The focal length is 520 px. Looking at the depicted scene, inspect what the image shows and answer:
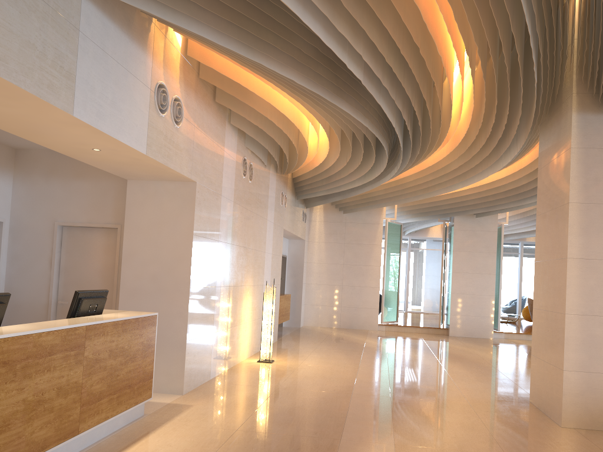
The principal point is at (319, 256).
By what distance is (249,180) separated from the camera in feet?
29.1

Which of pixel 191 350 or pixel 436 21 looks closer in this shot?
pixel 436 21

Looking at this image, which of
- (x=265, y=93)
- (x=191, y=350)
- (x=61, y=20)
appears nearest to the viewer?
(x=61, y=20)

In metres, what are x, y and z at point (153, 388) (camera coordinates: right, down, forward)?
(-2.02, 1.62, 6.36)

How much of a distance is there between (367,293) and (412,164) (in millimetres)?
6483

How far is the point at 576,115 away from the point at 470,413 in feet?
12.0

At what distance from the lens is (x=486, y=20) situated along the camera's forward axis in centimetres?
462

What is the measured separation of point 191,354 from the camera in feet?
21.4

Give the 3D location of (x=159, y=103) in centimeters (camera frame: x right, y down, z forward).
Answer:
(-161, -153, 526)

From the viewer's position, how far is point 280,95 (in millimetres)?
7632

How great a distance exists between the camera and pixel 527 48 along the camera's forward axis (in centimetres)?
722

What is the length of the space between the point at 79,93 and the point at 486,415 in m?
5.35

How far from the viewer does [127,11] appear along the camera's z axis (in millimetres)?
4554

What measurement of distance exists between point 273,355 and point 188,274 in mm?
3858

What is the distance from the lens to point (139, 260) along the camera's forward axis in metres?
6.46

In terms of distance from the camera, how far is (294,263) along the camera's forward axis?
1560 cm

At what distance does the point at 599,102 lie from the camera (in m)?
5.74

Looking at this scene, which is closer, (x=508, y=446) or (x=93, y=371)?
(x=93, y=371)

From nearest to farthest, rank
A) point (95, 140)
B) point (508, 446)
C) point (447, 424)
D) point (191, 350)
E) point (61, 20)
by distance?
point (61, 20)
point (95, 140)
point (508, 446)
point (447, 424)
point (191, 350)

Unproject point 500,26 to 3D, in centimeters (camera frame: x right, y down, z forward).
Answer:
(157, -198, 451)

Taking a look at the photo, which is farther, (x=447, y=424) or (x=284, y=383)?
(x=284, y=383)

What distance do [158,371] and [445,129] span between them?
19.1 feet

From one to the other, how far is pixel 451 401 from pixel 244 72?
5.03 metres
